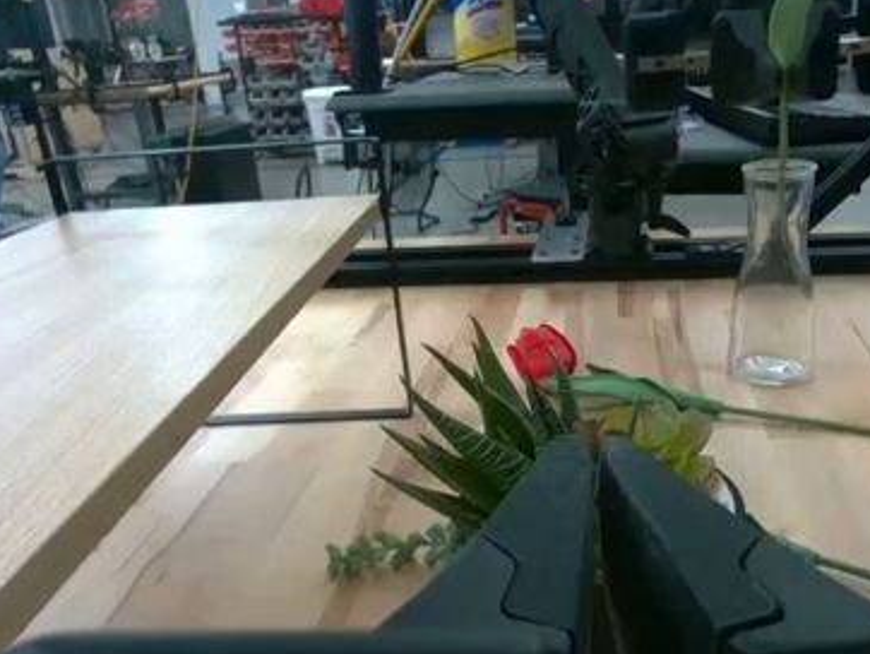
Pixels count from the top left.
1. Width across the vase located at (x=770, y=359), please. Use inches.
1.9 inches
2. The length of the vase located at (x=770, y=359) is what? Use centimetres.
15.6 centimetres
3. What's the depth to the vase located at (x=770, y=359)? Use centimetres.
55.1 centimetres
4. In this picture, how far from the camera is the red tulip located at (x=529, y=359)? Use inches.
21.8 inches
